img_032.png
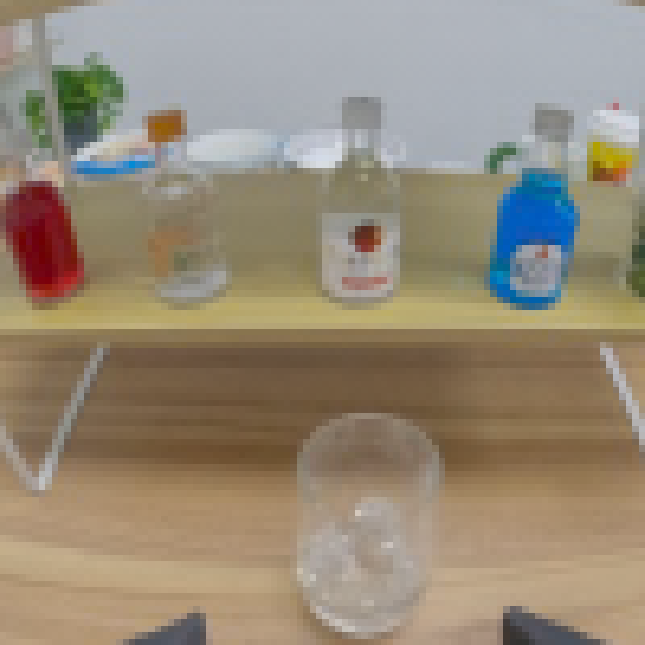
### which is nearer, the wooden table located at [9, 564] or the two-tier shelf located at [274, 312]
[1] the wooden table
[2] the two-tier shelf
[2] the two-tier shelf

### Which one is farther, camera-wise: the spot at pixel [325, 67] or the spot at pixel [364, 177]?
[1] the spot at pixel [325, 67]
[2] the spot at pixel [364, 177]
[1] the spot at pixel [325, 67]

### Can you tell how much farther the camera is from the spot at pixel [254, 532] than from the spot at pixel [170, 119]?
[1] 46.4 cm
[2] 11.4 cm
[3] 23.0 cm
[2] 11.4 cm

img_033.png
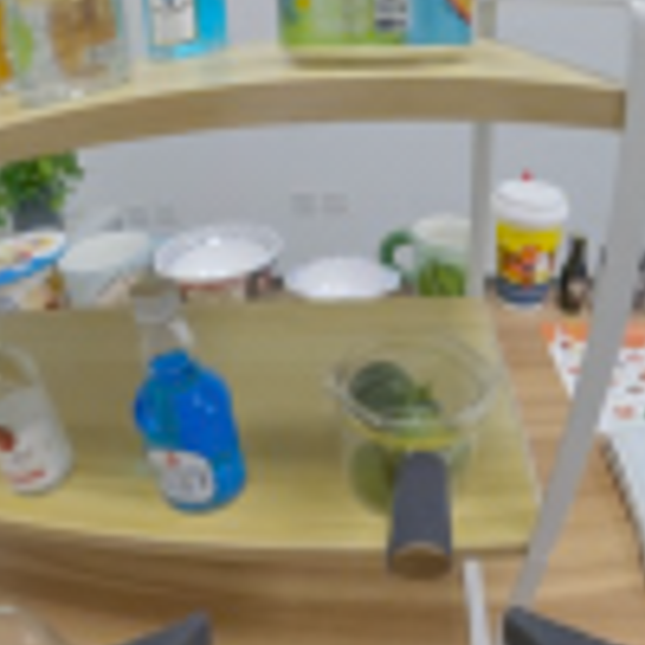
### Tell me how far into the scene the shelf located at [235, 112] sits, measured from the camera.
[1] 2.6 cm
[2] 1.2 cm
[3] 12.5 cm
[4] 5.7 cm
[3] 12.5 cm

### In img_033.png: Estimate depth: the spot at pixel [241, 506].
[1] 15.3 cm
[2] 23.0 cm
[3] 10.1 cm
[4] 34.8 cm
[2] 23.0 cm

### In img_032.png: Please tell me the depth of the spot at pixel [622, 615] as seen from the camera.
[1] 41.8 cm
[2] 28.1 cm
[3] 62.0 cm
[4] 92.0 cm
[2] 28.1 cm

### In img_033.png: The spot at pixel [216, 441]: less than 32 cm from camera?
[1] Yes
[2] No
[1] Yes

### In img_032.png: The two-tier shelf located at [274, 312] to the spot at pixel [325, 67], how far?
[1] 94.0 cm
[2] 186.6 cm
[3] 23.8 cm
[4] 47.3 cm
[2] 186.6 cm

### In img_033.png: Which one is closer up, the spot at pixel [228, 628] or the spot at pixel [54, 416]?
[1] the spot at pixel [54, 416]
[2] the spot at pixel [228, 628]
[1] the spot at pixel [54, 416]

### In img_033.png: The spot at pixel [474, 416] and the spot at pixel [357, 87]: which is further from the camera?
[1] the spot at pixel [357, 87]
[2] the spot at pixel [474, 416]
[2] the spot at pixel [474, 416]

